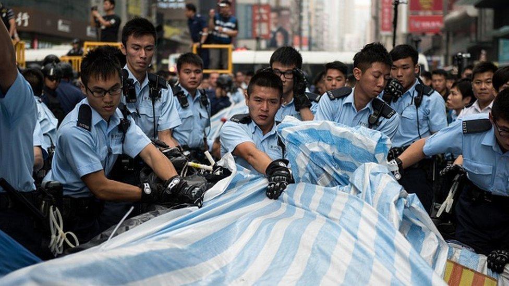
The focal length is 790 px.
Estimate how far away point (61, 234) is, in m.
4.508
